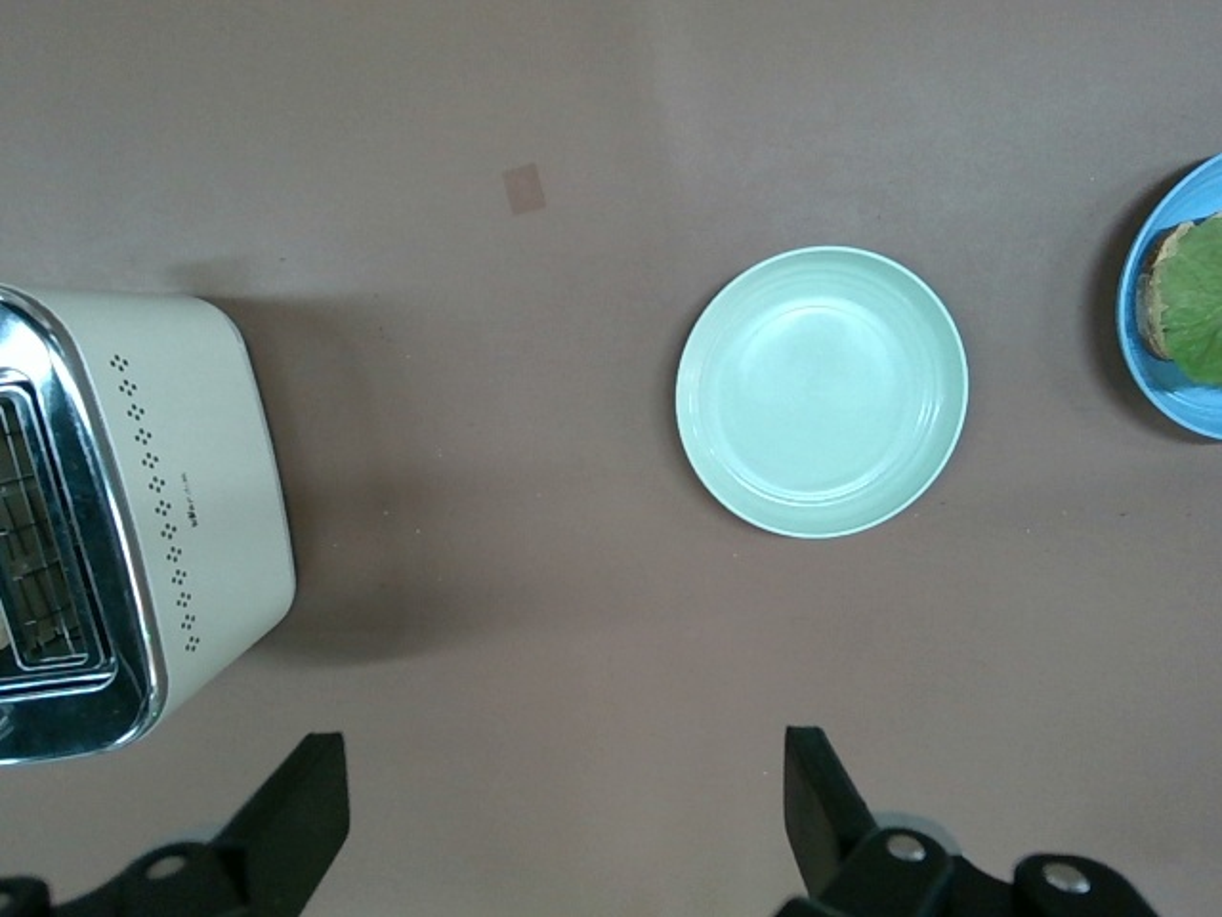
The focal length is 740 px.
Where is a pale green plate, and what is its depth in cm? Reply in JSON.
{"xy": [821, 400], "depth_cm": 52.2}
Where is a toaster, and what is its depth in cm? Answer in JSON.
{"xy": [146, 553], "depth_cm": 38.2}
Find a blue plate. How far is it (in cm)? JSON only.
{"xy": [1194, 405], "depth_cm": 50.9}
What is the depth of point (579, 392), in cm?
53.1
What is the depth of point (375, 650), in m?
0.572
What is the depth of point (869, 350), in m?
0.514
